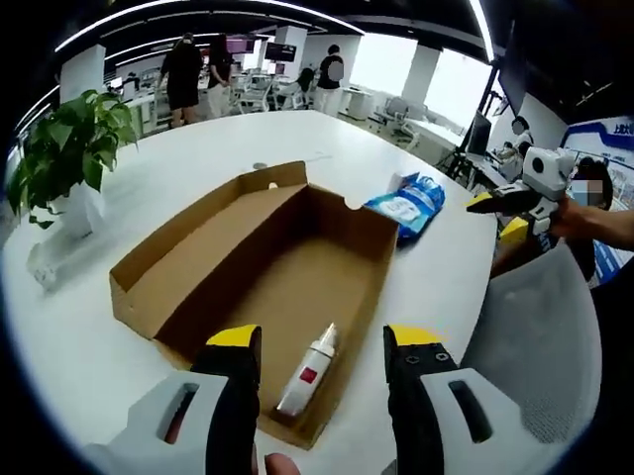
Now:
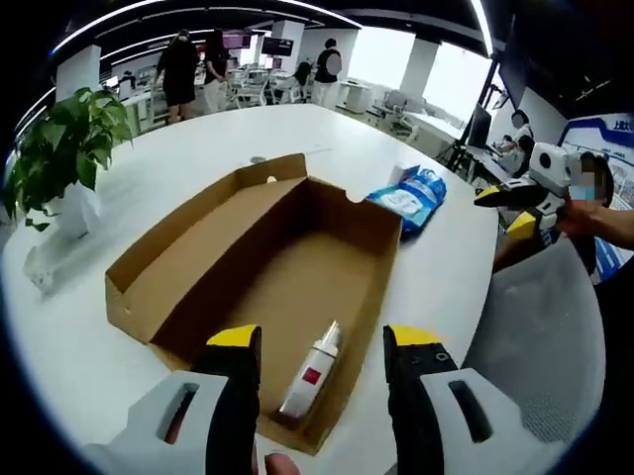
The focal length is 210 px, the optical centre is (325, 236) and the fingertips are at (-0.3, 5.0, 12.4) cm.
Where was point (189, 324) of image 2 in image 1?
[191, 323]
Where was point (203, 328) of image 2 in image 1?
[204, 327]
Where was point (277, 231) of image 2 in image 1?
[278, 235]
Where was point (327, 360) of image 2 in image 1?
[324, 360]
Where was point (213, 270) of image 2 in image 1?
[215, 273]
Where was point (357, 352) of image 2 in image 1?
[352, 354]
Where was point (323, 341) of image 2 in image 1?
[320, 342]
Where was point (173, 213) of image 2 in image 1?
[177, 216]
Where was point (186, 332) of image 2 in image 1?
[188, 331]
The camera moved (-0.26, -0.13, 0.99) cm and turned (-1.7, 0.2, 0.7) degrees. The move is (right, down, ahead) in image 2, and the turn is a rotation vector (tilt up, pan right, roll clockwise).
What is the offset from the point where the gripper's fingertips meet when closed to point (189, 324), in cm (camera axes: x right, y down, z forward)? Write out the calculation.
Same point in image 1: (191, 323)
Lens distortion: too large to triangulate
Depth by eye ~ 15.8 cm
Right of the camera ~ -13.1 cm
Down from the camera ~ 8.5 cm
From the fingertips = (right, down, depth) - fingertips = (-13.1, 8.5, 15.8) - (-0.3, 5.0, 12.4) = (-12.8, 3.5, 3.4) cm
Between the fingers? no
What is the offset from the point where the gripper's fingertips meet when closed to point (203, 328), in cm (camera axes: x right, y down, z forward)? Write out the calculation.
Same point in image 1: (204, 327)
Lens distortion: too large to triangulate
Depth by eye ~ 18.5 cm
Right of the camera ~ -13.3 cm
Down from the camera ~ 10.1 cm
From the fingertips = (right, down, depth) - fingertips = (-13.3, 10.1, 18.5) - (-0.3, 5.0, 12.4) = (-13.0, 5.1, 6.1) cm
Between the fingers? no
